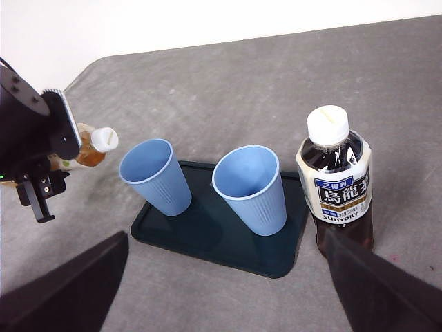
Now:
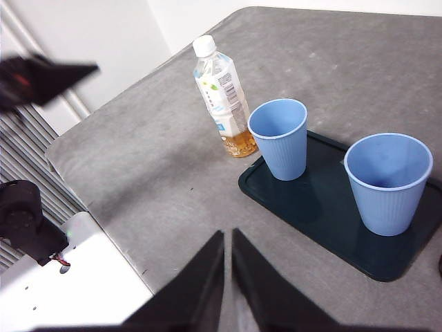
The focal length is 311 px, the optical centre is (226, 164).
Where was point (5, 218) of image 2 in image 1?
out of view
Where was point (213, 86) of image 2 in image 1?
hidden
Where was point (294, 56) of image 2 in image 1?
[156, 95]
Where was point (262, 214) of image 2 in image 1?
[162, 256]
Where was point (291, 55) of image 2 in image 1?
[153, 95]
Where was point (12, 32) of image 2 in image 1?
out of view
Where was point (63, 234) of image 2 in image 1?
out of view
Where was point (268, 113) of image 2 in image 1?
[136, 158]
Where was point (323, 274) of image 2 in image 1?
[231, 292]
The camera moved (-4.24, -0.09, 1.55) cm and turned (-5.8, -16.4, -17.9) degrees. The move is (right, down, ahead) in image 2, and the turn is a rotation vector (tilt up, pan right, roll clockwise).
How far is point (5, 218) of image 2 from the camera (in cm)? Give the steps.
Match in image 1: out of view, so can't triangulate
Depth by eye ≈ 45.6 cm
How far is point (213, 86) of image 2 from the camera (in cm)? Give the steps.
Match in image 1: hidden, so can't triangulate
Depth by eye ≈ 46.2 cm
